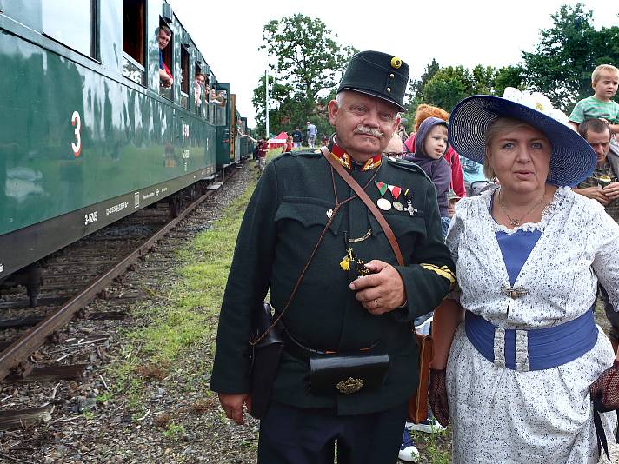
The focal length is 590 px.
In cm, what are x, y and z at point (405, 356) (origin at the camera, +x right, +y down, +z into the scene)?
(33, 43, 202)

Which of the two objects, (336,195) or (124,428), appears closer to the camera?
(336,195)

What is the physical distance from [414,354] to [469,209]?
0.55 meters

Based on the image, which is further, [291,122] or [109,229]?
[291,122]

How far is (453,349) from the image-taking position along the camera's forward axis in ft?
6.92

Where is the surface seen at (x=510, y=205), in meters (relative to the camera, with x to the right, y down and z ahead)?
(0.69, -0.09, 2.01)

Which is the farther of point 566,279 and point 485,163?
point 485,163

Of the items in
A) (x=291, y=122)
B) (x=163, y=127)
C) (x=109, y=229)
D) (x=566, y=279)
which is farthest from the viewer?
(x=291, y=122)

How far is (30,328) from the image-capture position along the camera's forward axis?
179 inches

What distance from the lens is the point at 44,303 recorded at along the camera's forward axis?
540 cm

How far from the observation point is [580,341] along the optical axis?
1907mm

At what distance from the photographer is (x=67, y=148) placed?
4.08 metres

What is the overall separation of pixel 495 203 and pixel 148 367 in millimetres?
3012

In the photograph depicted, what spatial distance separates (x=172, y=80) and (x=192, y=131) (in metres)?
2.17

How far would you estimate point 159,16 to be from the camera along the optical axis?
7.14 m

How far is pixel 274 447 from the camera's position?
1.95 metres

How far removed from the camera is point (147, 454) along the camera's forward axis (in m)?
3.19

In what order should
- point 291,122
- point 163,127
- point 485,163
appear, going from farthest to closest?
point 291,122 > point 163,127 > point 485,163

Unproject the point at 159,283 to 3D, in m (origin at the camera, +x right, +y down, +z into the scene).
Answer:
(-1.66, 0.57, 6.57)

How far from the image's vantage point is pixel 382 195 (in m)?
2.00

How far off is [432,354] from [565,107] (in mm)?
35117

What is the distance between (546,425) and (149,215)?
10890 millimetres

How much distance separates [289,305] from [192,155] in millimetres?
8878
